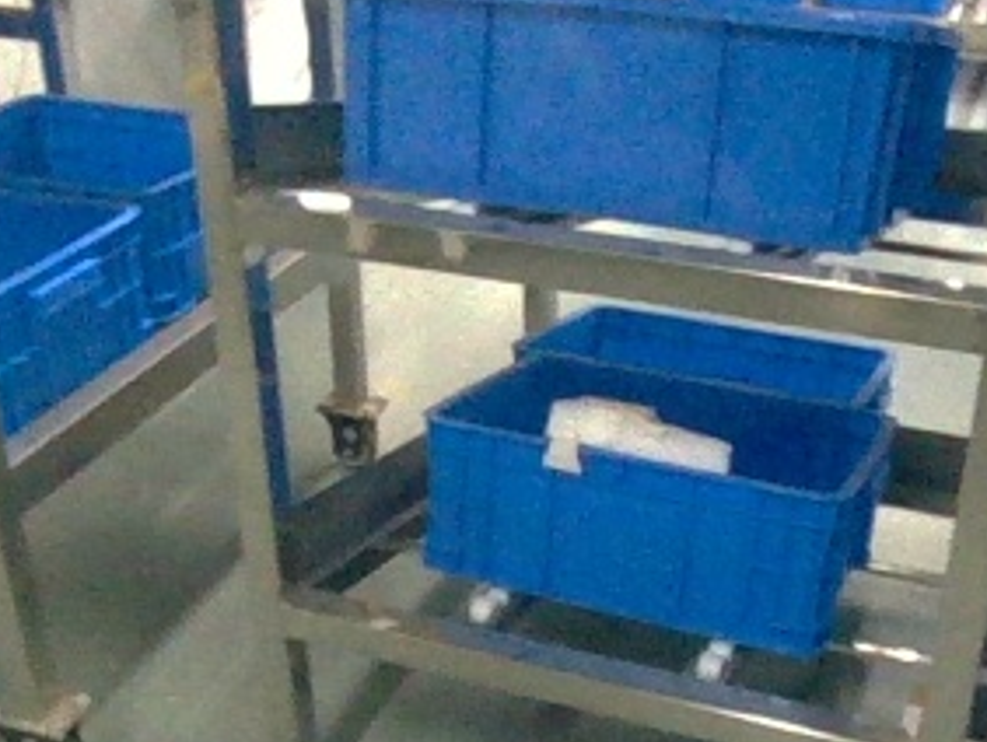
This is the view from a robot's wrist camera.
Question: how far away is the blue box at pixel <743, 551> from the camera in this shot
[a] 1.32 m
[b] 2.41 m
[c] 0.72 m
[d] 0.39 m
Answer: a

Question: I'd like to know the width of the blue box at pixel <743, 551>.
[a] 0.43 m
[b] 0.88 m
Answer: a

